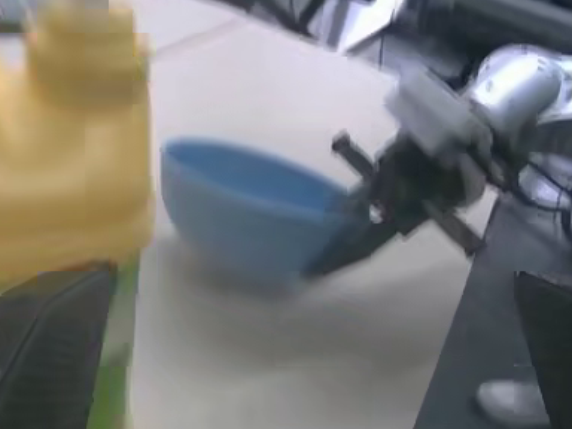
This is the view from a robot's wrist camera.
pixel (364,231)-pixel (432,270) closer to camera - pixel (364,231)
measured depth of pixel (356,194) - 35 cm
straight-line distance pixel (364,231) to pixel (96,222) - 22 cm
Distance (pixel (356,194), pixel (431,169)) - 5 cm
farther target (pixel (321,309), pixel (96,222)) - pixel (321,309)
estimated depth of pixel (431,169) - 33 cm
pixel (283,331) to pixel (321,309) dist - 3 cm
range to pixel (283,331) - 34 cm
